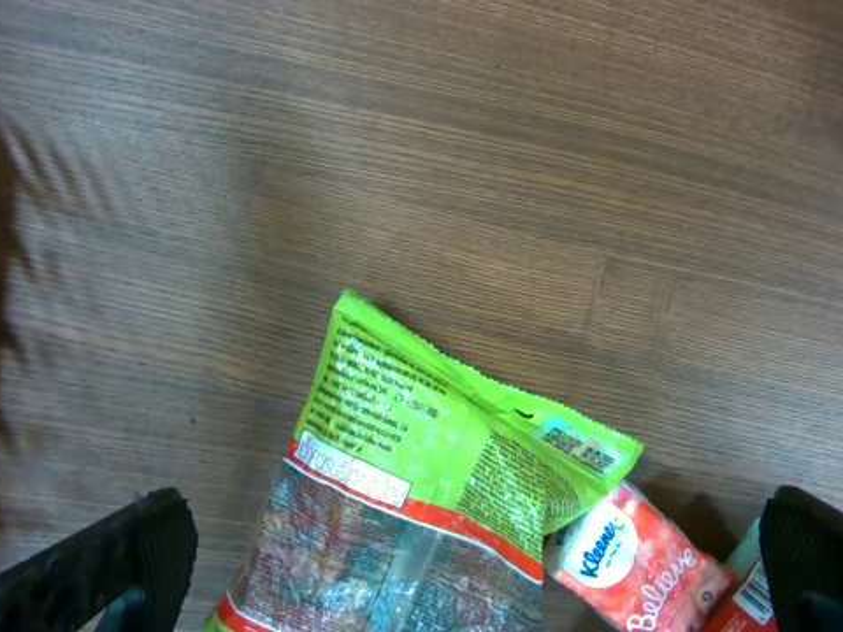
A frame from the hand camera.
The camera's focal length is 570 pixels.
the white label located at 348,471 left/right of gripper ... left
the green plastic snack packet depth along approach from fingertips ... 0.104 meters
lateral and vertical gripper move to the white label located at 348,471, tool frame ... 0.051 meters to the left and 0.080 meters down
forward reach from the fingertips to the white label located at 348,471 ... 0.103 meters
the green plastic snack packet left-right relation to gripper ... left
